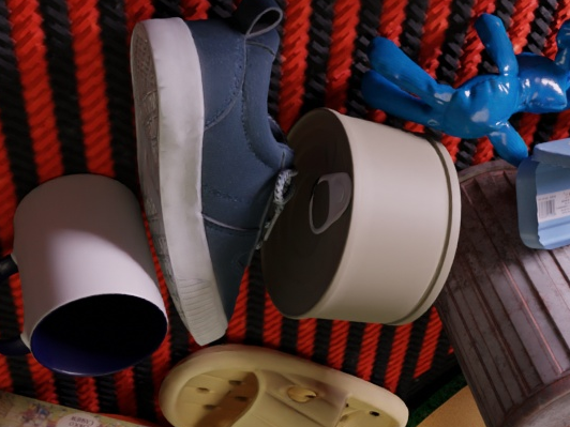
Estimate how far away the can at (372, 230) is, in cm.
60.7
